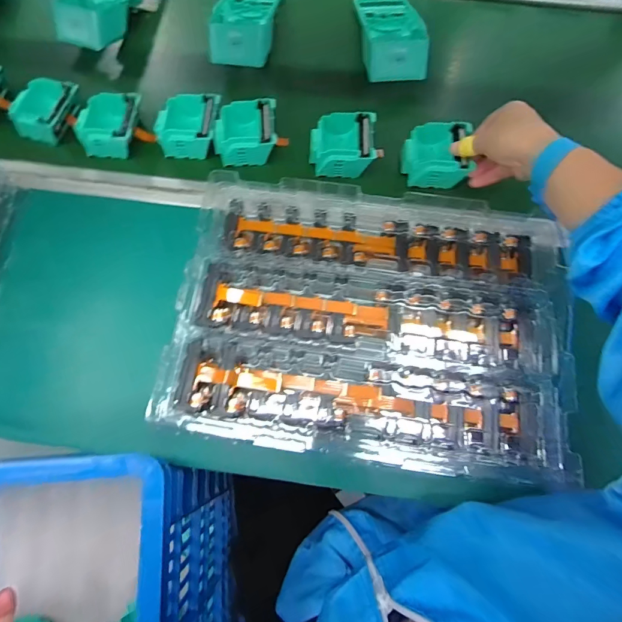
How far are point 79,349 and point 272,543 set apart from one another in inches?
19.34

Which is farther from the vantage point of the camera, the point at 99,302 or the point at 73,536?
the point at 73,536

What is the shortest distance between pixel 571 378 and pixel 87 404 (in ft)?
1.898

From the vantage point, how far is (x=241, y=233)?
42.3cm

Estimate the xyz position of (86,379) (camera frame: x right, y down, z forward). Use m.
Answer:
(-0.309, 0.094, 0.511)

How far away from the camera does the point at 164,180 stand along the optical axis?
0.498 metres

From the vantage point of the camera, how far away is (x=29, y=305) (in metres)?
0.464

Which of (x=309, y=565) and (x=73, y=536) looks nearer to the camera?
(x=309, y=565)

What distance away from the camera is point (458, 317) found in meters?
0.388

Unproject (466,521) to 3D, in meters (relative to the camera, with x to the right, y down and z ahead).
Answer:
(0.122, 0.165, 0.291)

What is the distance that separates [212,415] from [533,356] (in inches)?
12.52

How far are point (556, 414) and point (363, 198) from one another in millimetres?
288

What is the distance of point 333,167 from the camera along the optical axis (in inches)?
18.85

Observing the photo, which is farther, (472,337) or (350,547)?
(350,547)

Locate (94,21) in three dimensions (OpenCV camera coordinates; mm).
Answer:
(-311, -416, 532)

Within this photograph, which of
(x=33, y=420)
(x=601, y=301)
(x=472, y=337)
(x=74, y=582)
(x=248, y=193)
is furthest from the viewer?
(x=74, y=582)

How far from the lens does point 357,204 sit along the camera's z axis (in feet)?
1.370

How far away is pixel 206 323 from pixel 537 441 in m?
0.332

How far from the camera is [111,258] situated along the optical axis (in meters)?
0.508

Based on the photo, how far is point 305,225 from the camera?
42.6 centimetres

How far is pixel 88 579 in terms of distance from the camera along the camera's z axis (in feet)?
2.127

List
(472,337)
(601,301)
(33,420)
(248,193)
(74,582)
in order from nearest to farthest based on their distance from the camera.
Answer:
(601,301) < (472,337) < (248,193) < (33,420) < (74,582)

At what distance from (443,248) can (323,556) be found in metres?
0.392
